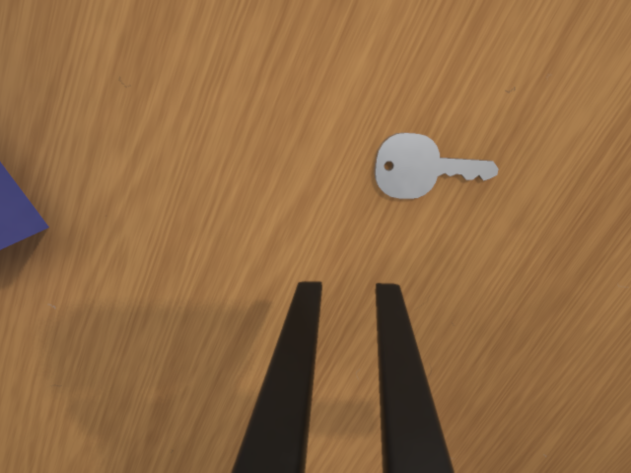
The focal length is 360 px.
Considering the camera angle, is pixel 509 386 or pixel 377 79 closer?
pixel 377 79

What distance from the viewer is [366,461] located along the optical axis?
0.201m

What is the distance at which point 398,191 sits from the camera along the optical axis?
14.4 cm

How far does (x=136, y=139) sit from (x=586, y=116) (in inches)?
7.07

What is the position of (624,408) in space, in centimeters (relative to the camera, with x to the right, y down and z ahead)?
(18.4, 10.3, 19.3)

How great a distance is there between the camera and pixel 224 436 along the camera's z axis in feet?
0.627

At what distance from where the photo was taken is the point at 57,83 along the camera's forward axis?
13.5 centimetres

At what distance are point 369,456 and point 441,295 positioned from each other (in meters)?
0.107

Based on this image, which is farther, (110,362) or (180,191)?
(110,362)

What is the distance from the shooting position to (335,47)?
130 mm

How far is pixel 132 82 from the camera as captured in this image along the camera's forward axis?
134 mm

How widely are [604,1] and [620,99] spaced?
1.50 inches

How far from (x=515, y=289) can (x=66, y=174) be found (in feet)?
0.649

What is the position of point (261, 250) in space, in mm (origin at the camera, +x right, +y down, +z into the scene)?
(-22, 6, 156)

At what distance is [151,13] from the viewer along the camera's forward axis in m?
0.127

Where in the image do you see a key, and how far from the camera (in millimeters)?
(421, 166), 141 millimeters

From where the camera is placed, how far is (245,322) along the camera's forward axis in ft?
0.552
